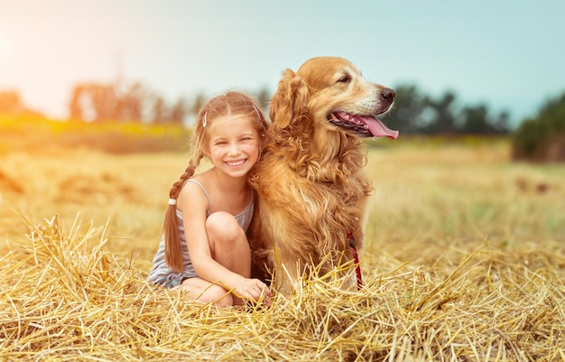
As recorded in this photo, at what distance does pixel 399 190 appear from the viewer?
8.46m

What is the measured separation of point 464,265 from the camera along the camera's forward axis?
471 centimetres

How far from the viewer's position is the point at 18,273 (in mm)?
3586

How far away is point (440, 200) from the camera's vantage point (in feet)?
26.4

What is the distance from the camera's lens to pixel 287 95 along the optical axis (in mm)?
3260

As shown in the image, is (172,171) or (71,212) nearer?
(71,212)

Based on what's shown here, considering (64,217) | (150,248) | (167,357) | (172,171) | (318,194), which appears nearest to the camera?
(167,357)

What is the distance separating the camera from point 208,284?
3.27 meters

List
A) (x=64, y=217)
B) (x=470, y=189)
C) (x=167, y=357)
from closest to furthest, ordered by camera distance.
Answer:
(x=167, y=357) < (x=64, y=217) < (x=470, y=189)

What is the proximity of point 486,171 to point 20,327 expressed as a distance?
932 centimetres

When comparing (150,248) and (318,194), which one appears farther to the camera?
(150,248)

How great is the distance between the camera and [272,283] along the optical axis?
322cm

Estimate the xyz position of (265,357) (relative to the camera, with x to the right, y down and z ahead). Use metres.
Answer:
(-0.07, 0.77, 2.57)

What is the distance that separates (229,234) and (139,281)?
631 millimetres

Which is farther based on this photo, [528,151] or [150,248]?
[528,151]

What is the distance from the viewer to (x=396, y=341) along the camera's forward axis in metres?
2.62

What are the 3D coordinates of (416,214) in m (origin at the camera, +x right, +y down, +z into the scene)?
(1.65, 0.41, 7.25)

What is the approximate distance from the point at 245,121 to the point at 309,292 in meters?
1.04

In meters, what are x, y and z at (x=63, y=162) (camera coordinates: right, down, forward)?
(-3.75, -0.32, 10.10)

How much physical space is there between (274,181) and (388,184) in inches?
233

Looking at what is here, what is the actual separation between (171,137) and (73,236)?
11.3 meters

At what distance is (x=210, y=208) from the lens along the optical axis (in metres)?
3.38

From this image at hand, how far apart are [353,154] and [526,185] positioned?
278 inches
